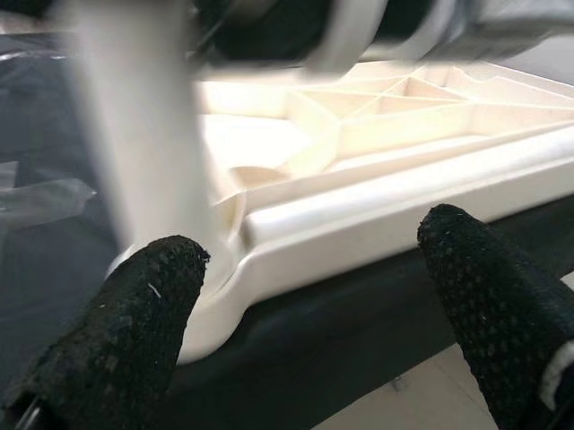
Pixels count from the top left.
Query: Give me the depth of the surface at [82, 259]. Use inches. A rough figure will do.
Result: about 9 in
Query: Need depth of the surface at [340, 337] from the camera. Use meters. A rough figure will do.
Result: about 0.21 m
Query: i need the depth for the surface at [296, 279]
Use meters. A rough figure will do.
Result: about 0.20 m
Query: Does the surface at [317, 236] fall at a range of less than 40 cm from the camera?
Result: yep
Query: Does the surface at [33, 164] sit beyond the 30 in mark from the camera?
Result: nope
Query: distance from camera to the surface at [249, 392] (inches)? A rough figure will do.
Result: about 8 in
